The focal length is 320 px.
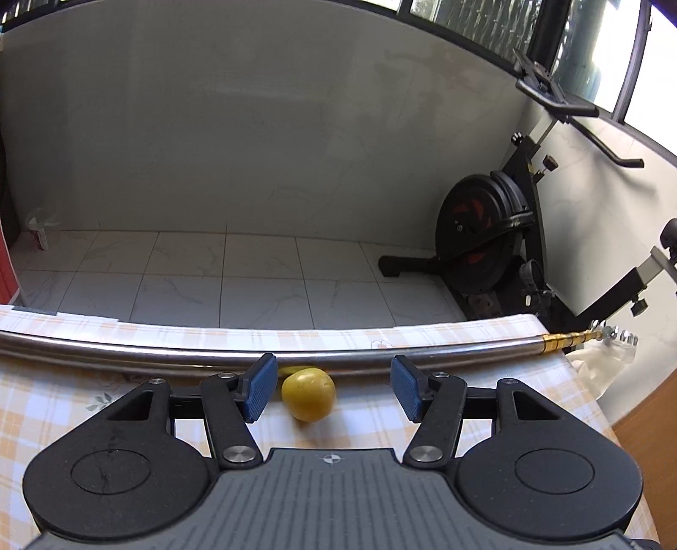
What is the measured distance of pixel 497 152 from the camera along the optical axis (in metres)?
1.23

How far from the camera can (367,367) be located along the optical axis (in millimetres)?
309

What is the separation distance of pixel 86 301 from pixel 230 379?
42.61 inches

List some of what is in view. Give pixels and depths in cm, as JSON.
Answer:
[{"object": "exercise bike", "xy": [485, 237], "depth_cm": 101.3}, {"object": "tiled floor", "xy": [253, 276], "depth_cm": 112.8}, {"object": "steel pipe", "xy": [148, 355], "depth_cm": 24.7}, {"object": "yellow fruit", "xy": [307, 400], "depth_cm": 24.8}]

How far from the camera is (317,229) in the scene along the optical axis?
4.458ft

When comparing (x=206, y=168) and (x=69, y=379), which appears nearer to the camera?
(x=69, y=379)

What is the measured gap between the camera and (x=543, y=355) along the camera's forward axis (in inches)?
15.79

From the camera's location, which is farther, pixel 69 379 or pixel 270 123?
pixel 270 123

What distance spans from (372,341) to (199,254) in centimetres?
98.3

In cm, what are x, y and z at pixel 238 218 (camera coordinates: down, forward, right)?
(-27.9, 124.6, -39.1)

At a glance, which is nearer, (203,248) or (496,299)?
(496,299)

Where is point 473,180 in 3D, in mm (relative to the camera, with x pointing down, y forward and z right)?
(-407, 1093, 543)

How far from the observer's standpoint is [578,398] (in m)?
0.34

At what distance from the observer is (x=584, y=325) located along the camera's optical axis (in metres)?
0.63

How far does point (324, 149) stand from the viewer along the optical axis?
1.12m

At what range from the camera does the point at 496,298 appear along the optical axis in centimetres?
105.5

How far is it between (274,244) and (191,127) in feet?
1.93

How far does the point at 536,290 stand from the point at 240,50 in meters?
1.14
